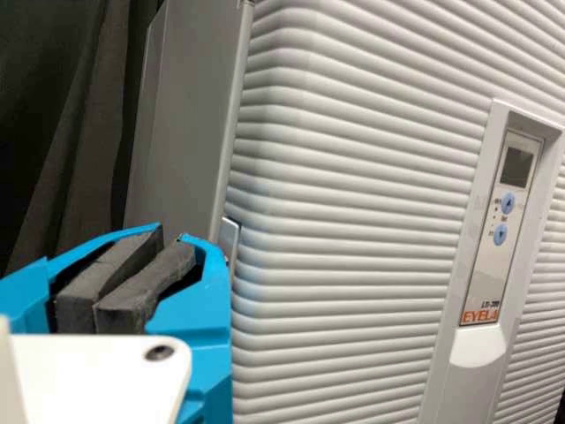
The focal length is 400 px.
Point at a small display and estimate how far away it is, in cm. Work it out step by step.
Pixel: (516, 167)
Endpoints: (512, 184), (521, 150)
Span in pixels = √((521 − 512)² + (184 − 150)²) = 35 px
True span ≈ 2.0 cm
Distance = focal length × true span ÷ span in pixels = 400 × 2.0 ÷ 35 = 22.9 cm
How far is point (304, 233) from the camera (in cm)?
16.5
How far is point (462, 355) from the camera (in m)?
0.233
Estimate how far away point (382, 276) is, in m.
0.190
